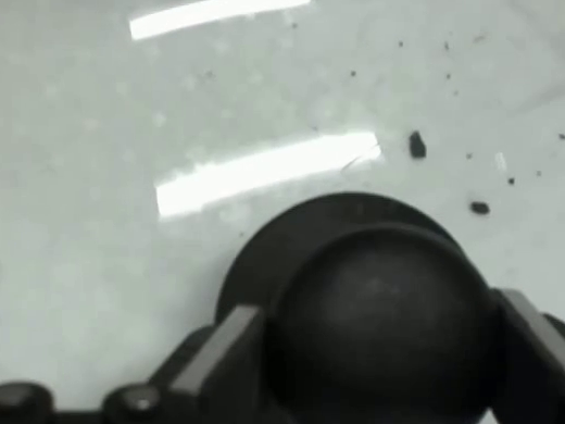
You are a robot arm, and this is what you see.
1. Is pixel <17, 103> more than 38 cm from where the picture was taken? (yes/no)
No.
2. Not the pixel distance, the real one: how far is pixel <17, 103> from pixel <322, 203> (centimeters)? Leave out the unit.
8.4
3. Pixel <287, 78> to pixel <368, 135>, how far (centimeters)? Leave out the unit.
2.7
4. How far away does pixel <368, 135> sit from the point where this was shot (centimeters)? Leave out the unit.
22.2
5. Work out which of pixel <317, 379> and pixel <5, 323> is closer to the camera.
pixel <317, 379>
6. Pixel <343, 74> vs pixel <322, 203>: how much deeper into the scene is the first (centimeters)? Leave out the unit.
3.6
